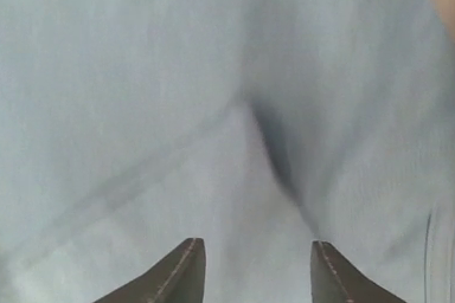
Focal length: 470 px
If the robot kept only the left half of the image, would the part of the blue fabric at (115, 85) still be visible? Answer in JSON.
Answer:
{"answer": "yes"}
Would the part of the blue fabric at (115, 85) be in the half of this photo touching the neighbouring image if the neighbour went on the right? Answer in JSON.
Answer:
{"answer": "no"}
